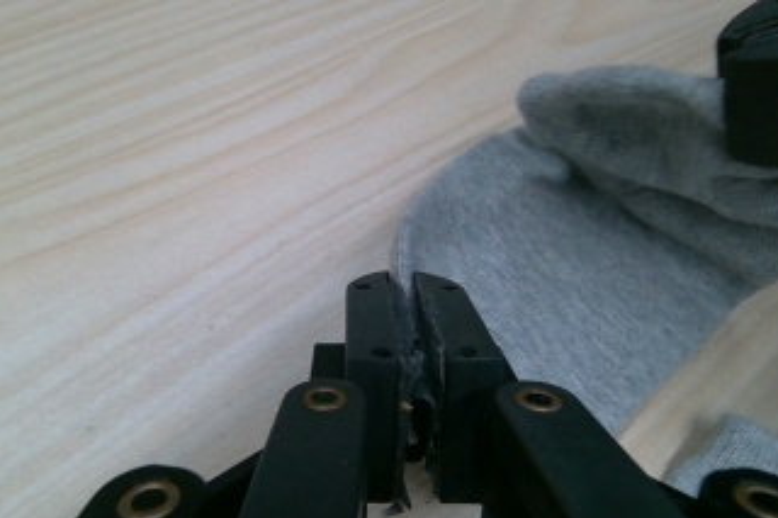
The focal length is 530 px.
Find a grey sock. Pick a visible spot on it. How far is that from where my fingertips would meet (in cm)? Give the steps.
Where the fingertips would meet: pixel (402, 327), depth: about 11.4 cm
Grey sock: pixel (606, 232), depth: about 14.0 cm
Forward = object depth - fingertip depth = 14.0 - 11.4 = 2.6 cm
Right of the fingertips: about 5.6 cm
Down from the fingertips: about -2.3 cm
Distance = sqrt(forward^2 + right^2 + down^2) = sqrt(2.6^2 + 5.6^2 + (-2.3)^2) = 6.6 cm
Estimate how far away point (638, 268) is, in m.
0.134
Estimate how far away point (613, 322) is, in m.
0.124
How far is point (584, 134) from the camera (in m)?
0.121
